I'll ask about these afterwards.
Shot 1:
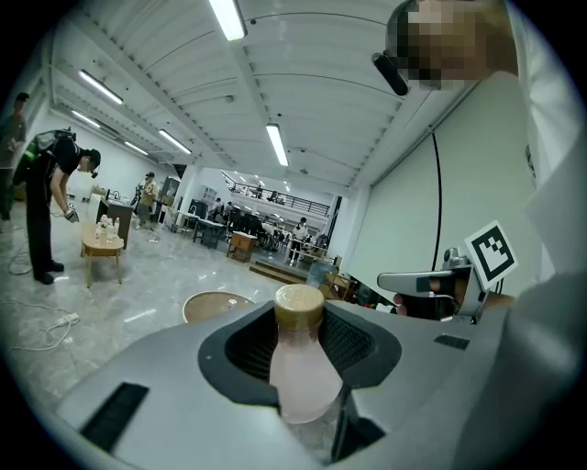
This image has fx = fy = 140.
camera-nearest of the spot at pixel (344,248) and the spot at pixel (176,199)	The spot at pixel (344,248)
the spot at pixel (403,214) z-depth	131 cm
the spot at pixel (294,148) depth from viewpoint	261 cm
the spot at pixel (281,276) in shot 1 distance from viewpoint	319 cm
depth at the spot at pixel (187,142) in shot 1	298 cm
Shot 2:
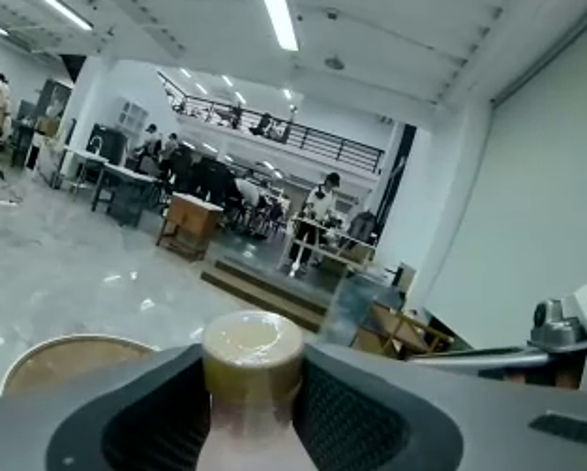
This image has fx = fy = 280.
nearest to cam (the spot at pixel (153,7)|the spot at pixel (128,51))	The spot at pixel (153,7)
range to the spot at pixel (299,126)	483 cm
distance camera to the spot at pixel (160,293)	224 cm
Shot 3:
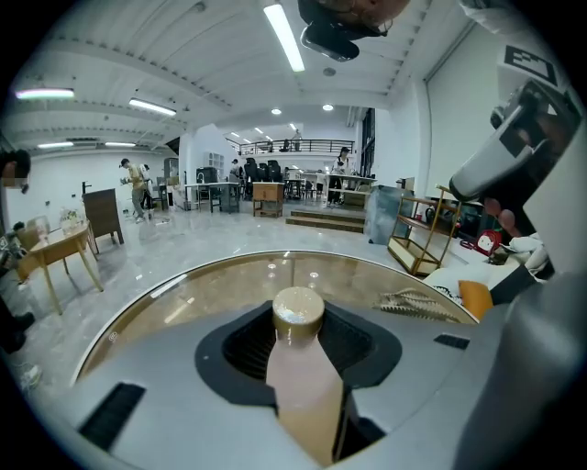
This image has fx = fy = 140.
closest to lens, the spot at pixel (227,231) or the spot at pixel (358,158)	The spot at pixel (227,231)
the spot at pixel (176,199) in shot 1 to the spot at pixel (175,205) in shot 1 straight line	23 cm
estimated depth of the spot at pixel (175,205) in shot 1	400 cm
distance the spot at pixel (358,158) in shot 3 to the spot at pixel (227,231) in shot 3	453 cm
